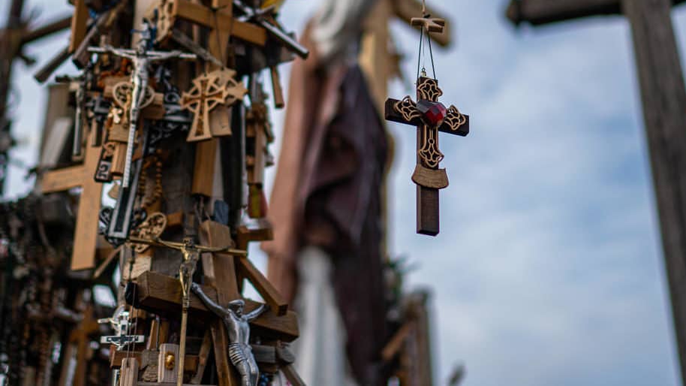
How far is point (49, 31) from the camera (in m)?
7.422
